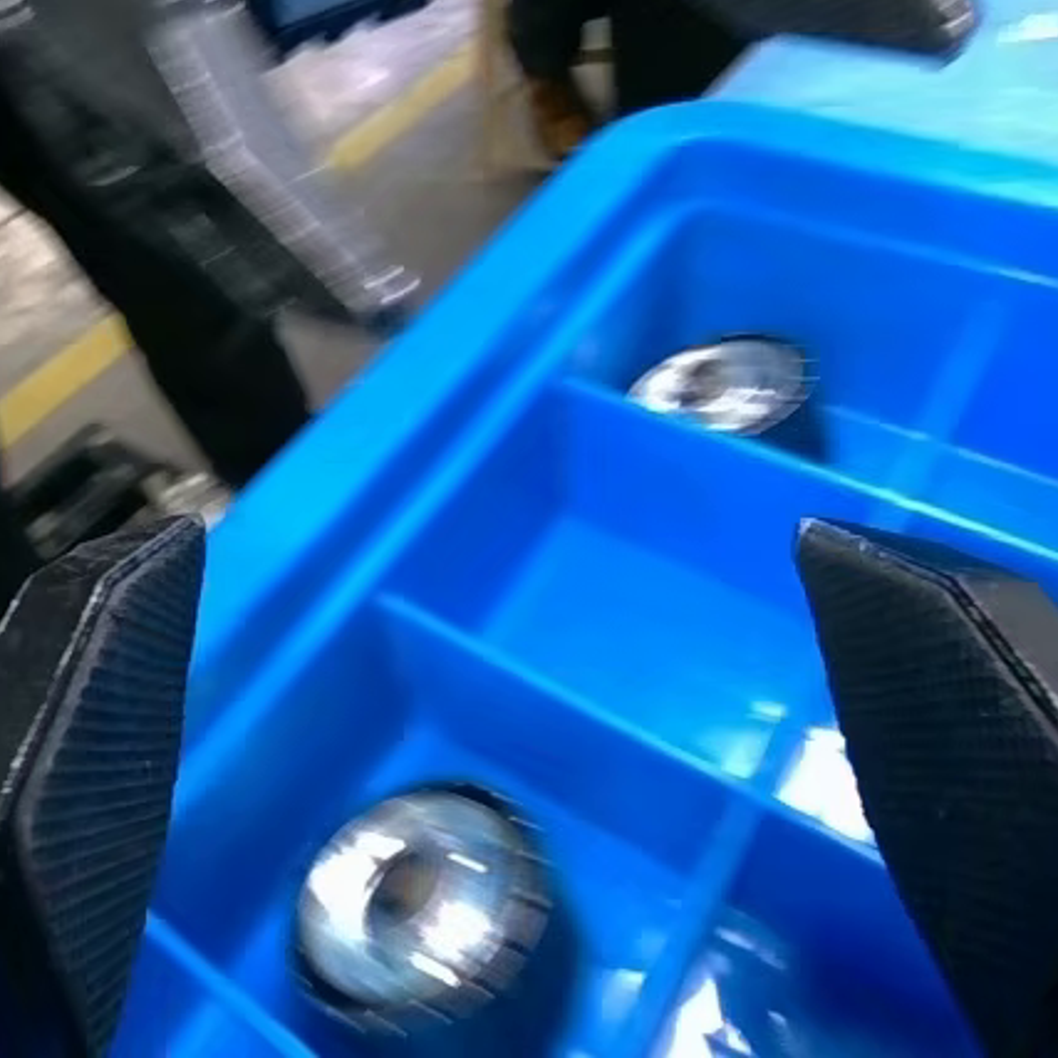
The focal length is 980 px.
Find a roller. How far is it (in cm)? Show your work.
Position in the image: (417, 895)
Edges: (328, 1004), (514, 819)
Size in pixels = √((514 − 328)² + (1004 − 819)²) = 262 px
Actual size ≈ 3.3 cm
Depth = focal length × actual size ÷ size in pixels = 980 × 3.3 ÷ 262 = 12.3 cm
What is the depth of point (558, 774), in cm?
14.3
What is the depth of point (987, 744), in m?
0.07
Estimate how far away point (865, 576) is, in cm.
9.0
